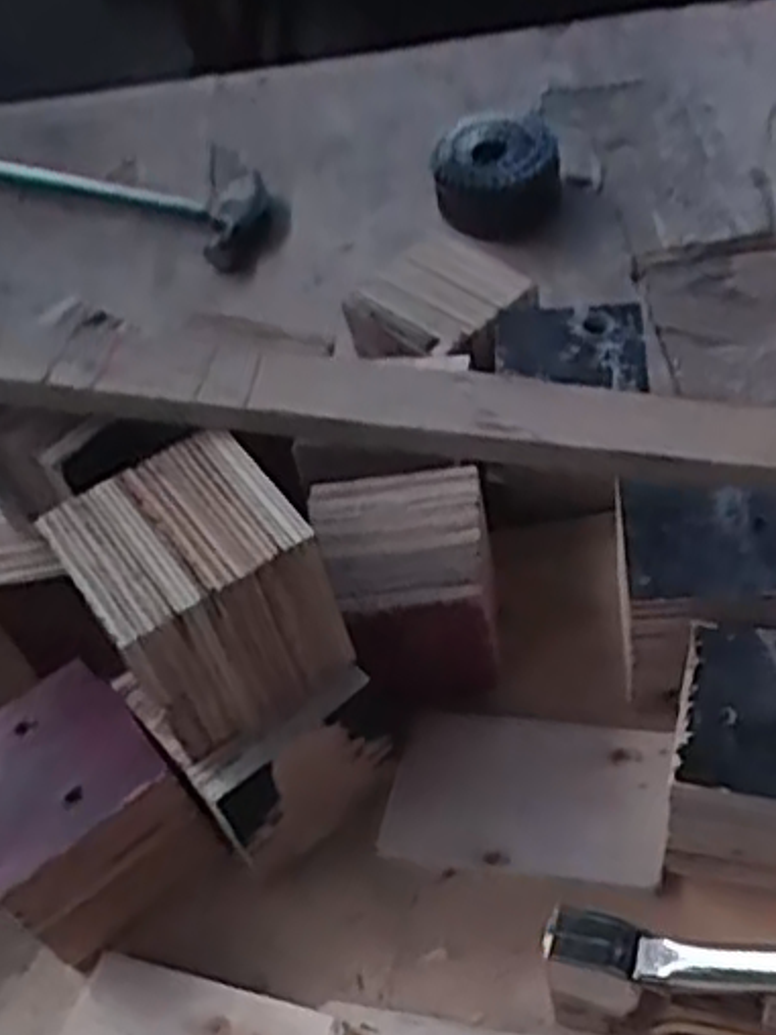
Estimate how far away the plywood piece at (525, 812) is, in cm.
57.9
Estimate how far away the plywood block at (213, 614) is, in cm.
51.7
